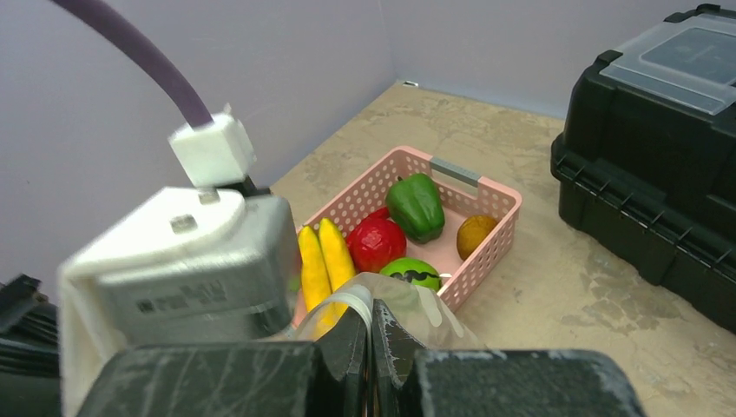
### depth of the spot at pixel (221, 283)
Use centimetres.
8.4 centimetres

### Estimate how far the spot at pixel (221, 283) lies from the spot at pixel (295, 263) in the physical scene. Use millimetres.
26 millimetres

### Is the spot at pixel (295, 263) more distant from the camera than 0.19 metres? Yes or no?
No

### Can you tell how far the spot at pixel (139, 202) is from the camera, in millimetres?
580 millimetres

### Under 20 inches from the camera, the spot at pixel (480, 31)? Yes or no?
No

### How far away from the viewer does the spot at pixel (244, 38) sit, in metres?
0.601 metres

